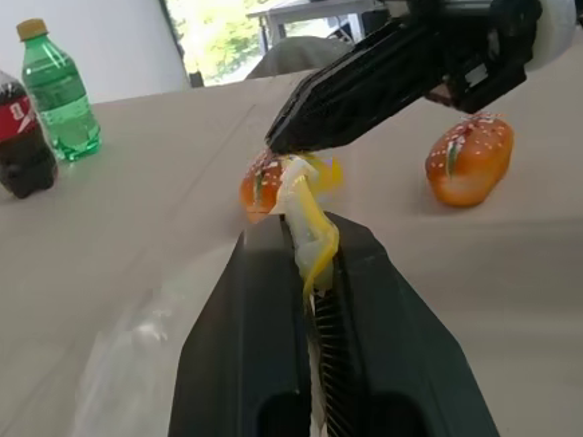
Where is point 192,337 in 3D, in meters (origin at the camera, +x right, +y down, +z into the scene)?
(-0.013, 0.016, 0.070)

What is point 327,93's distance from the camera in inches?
7.31

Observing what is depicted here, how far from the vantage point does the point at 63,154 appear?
0.56m

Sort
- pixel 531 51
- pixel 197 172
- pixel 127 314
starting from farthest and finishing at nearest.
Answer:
pixel 197 172, pixel 127 314, pixel 531 51

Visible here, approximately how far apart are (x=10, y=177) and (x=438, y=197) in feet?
1.30

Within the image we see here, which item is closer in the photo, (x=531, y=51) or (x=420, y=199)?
(x=531, y=51)

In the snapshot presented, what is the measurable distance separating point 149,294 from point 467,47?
0.23m

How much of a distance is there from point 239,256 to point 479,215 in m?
0.27

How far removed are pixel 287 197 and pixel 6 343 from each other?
0.28 metres

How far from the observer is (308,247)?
8.1 cm

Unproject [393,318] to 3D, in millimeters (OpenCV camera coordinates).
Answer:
(13, 12, 68)

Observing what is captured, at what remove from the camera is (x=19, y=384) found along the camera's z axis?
0.27 metres

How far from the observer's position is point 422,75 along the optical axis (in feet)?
0.63

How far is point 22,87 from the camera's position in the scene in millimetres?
483

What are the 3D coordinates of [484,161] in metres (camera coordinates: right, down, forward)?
(0.114, -0.034, 0.320)

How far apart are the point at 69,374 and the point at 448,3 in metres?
0.25

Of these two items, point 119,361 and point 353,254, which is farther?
point 119,361

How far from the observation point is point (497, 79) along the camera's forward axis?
7.53 inches

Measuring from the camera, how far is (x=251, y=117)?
564 mm

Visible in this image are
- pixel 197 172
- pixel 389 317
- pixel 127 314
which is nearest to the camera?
pixel 389 317

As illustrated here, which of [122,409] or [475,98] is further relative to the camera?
[122,409]

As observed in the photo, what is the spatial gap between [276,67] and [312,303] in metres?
0.71

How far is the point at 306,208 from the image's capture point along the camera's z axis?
0.09 metres
